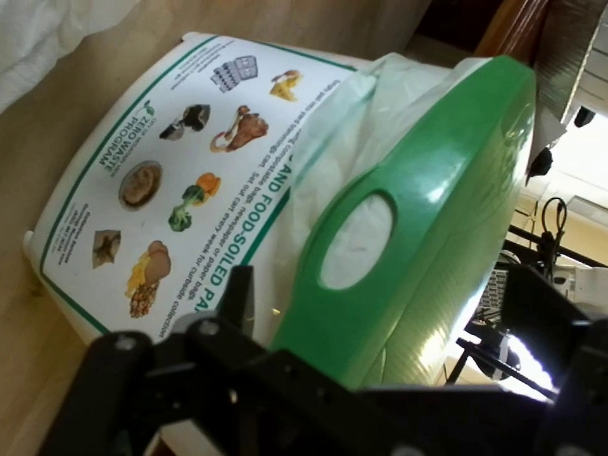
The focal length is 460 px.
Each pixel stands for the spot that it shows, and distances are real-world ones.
The distance of point <237, 189> from point <258, 32> is about 20 cm.
Measured from the camera, point <71, 180> sits behind point <542, 316> by 13 cm.
Point <541, 121> sits 54 cm from the camera.
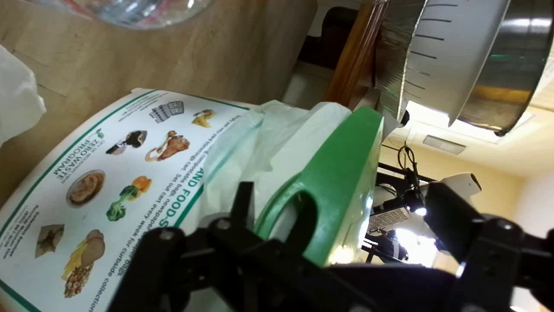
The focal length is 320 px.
The distance of point <439, 172> from point <232, 34> is about 354 cm.
Measured from the camera, point <442, 63> sits behind point <487, 229> by 39 cm.
Point <439, 172> sits 346 cm from the camera.
